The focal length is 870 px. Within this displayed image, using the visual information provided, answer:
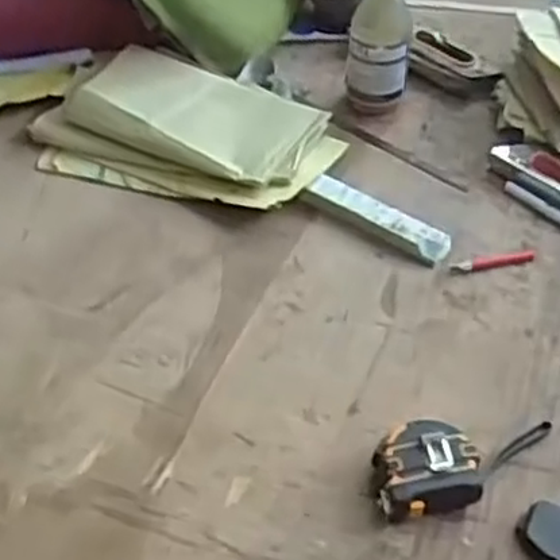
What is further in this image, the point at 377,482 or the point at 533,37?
the point at 533,37

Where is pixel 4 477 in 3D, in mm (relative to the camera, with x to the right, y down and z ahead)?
(-208, 150, 687)

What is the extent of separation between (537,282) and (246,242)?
0.941 ft

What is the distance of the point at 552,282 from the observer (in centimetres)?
84.1

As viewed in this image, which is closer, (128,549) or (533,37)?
(128,549)

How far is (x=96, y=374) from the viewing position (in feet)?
2.460

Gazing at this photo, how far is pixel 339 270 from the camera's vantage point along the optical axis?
84.3cm

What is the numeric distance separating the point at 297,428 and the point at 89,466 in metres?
0.164

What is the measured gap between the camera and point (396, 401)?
732 millimetres

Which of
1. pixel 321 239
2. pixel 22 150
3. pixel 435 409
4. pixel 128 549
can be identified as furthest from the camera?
pixel 22 150

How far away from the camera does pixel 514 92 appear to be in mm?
998

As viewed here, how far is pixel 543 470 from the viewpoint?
69.0 cm

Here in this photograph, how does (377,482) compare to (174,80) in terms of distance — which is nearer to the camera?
(377,482)

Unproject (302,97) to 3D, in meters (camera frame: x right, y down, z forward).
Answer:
(0.028, -0.215, 1.040)

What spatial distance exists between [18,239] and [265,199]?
0.239 m

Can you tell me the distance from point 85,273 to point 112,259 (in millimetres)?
29

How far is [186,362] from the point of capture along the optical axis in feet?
2.496

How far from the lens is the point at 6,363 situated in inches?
30.03

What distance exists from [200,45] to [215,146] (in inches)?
6.83

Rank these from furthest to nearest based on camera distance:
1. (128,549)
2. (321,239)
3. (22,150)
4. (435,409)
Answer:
(22,150) > (321,239) > (435,409) > (128,549)

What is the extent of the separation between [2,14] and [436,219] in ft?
1.790

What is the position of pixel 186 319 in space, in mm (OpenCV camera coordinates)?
(-83, 35, 801)

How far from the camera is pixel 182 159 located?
0.923 m
